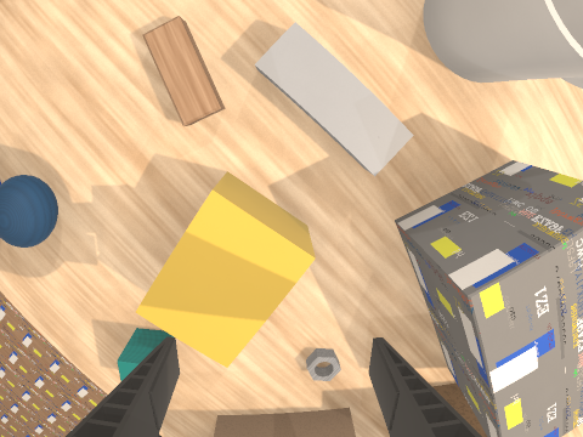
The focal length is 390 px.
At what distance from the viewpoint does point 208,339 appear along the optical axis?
184 millimetres

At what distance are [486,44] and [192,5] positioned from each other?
0.149 metres

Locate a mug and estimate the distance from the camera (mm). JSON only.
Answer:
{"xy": [544, 41], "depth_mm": 109}

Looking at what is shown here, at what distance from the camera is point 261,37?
0.194m

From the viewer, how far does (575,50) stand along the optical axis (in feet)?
0.324

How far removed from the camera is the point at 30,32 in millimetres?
184

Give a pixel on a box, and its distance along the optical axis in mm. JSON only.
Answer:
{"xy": [528, 295], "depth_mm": 129}

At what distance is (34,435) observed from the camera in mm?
1457

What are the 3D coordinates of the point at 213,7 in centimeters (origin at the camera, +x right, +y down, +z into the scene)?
(-4.1, -11.3, 18.8)

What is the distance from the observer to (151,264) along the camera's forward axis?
226 mm

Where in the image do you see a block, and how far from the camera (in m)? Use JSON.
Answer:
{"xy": [228, 271], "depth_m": 0.174}

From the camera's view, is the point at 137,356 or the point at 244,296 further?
the point at 137,356

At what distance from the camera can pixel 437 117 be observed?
20.8 cm

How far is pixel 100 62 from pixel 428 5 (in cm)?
18.5

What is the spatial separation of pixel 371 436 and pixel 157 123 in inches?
10.59

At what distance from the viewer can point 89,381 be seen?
53.34 inches

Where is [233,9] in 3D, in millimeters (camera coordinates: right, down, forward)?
(-30, -112, 189)

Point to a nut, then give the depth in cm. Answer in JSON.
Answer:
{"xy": [326, 370], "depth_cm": 24.6}

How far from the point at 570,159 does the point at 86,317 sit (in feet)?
1.121

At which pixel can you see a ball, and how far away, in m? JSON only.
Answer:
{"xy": [23, 211], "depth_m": 0.176}

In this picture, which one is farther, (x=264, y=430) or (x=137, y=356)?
(x=264, y=430)

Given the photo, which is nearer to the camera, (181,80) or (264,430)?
(181,80)
